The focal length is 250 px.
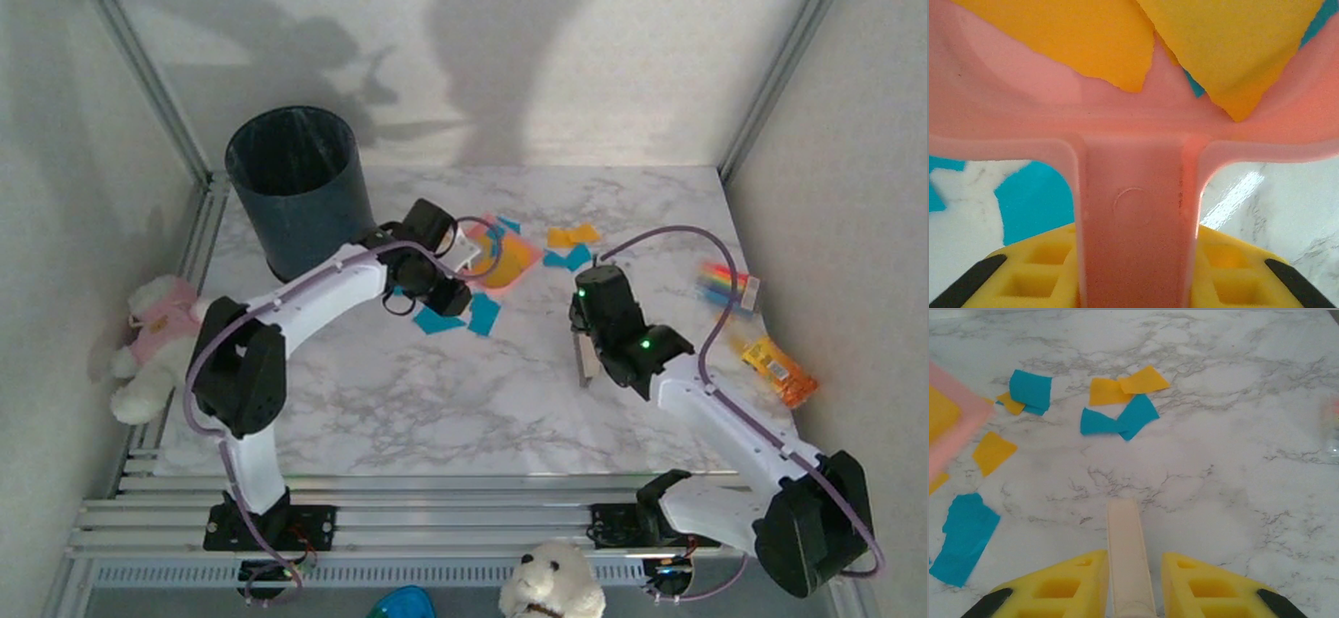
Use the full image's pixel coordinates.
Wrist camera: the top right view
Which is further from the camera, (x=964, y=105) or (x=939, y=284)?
(x=939, y=284)

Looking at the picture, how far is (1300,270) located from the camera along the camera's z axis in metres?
0.224

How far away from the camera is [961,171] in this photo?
18.1cm

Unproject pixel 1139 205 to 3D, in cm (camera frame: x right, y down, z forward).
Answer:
(0.1, 1.1, 5.5)

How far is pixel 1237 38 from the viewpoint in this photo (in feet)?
0.247

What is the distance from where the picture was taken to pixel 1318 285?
0.227 meters

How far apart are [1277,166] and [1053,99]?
209 millimetres

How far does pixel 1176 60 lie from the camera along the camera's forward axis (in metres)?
0.078

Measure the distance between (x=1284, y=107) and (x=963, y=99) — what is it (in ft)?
0.298

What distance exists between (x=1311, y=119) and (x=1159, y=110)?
41mm

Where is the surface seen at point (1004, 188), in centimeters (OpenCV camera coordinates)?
(-9.6, 2.6, 18.6)

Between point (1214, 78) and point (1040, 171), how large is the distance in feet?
0.494

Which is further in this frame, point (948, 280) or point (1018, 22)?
point (948, 280)

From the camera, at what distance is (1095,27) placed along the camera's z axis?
0.243 ft

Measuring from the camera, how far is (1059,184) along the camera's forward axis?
191 millimetres

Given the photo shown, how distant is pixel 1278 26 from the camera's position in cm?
7.4

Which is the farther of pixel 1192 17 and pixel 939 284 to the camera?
pixel 939 284
